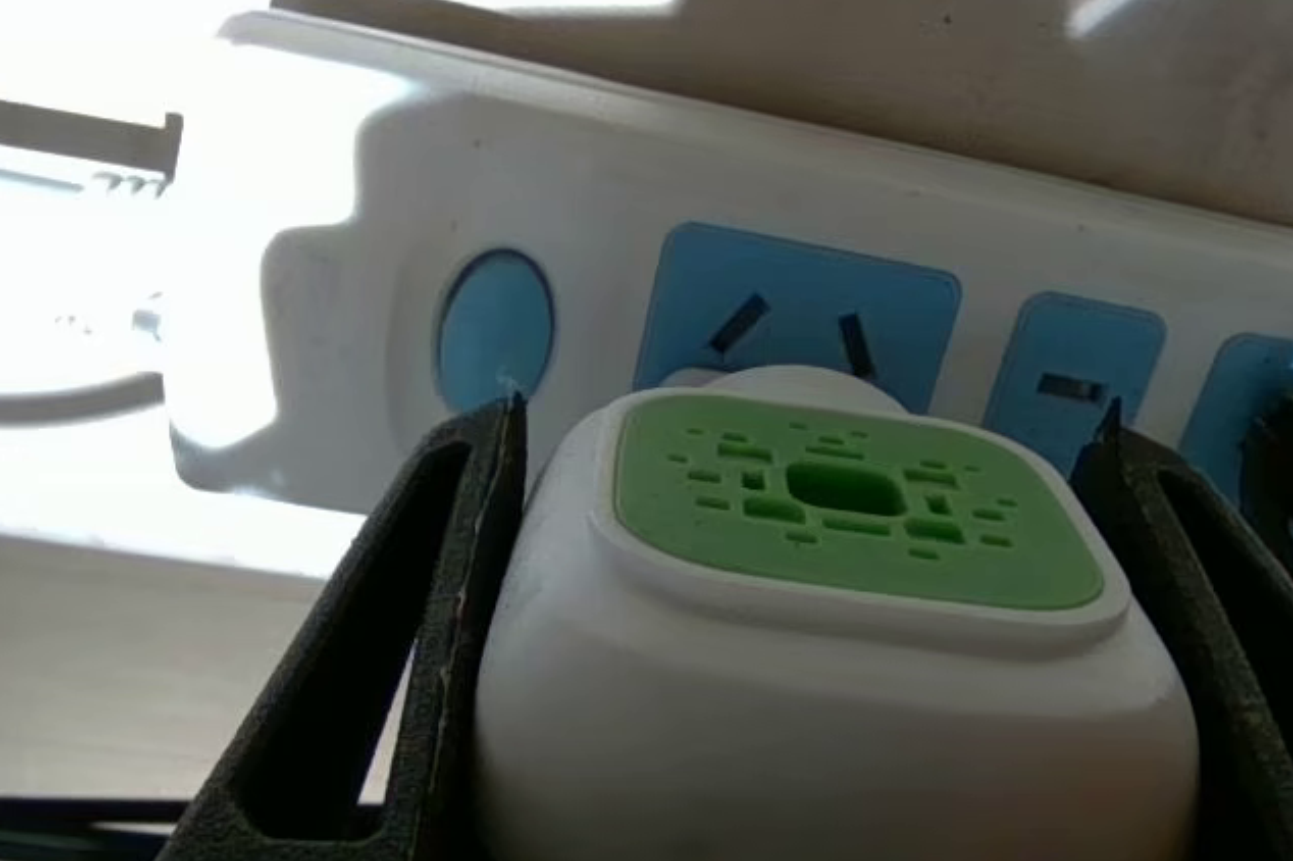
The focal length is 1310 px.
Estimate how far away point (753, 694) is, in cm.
7.5
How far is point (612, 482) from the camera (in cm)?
8.6
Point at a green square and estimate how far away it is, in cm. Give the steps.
Location: (841, 500)
Endpoints: (617, 469), (1080, 533)
Span in pixels = √((1080 − 617)² + (533 − 469)²) = 467 px
Physical span ≈ 3.1 cm
Depth = focal length × physical span / span in pixels = 1310 × 3.1 / 467 = 8.7 cm
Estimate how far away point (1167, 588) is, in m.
0.091
